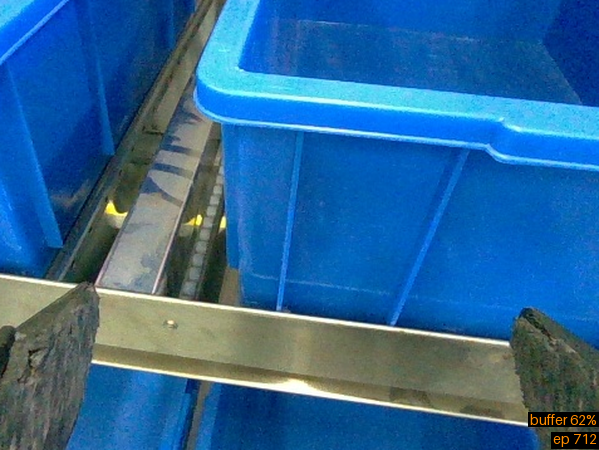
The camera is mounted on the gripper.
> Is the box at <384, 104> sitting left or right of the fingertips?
right
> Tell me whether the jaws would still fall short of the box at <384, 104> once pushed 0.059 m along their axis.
yep
